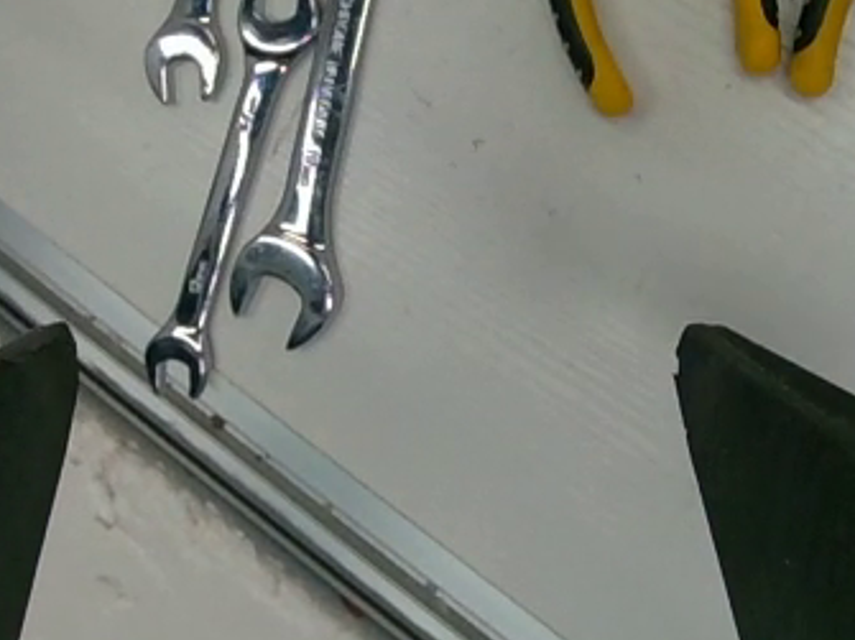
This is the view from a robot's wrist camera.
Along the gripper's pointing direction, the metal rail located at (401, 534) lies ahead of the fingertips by 2.1 inches.
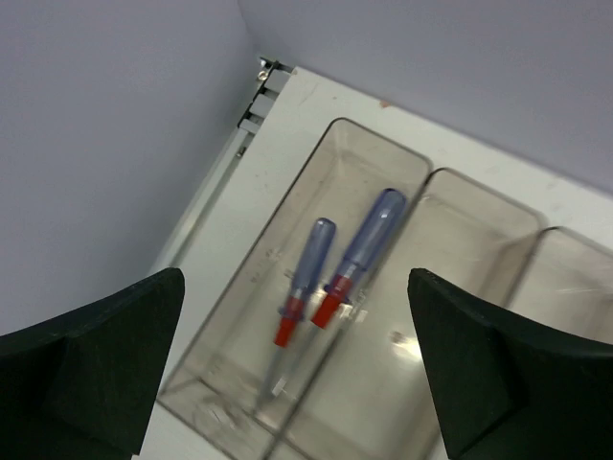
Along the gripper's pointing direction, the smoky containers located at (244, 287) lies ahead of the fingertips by 2.7 inches.
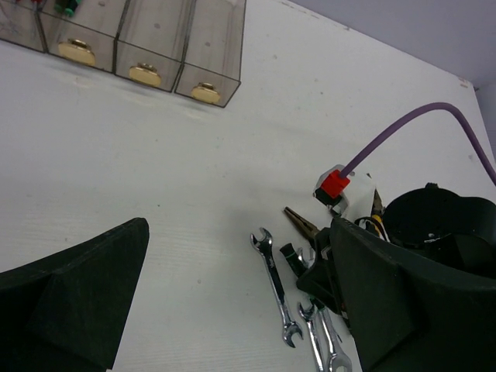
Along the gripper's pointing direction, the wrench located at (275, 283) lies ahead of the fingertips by 3.0 inches.
